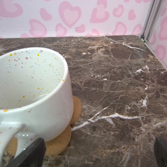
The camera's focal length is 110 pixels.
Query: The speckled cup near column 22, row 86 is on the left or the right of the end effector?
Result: Left
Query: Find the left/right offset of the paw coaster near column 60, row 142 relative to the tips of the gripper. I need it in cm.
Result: 5.4 cm left
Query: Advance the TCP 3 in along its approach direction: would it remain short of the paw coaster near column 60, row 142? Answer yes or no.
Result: No
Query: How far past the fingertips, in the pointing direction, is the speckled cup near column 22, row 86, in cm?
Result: About 8.4 cm
